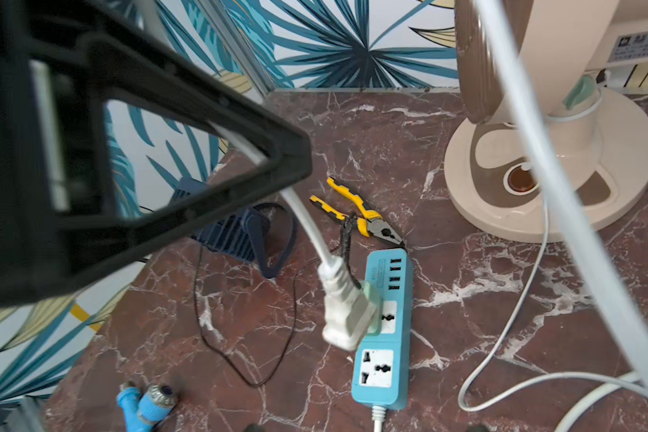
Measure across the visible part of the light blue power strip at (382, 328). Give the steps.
Real span: about 15.8 cm
Edge pixels: (378, 405), (388, 249)
Apparent span = sqrt((388 - 378)^2 + (405 - 249)^2) = 156 px
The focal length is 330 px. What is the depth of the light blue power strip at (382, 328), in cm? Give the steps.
Depth = focal length * real span / apparent span = 330 * 15.8 / 156 = 33.4 cm
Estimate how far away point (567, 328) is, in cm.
30.8
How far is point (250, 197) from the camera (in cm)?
10.4
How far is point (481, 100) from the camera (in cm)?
24.4
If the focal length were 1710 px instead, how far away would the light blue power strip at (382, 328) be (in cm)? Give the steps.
Depth = focal length * real span / apparent span = 1710 * 15.8 / 156 = 173.2 cm
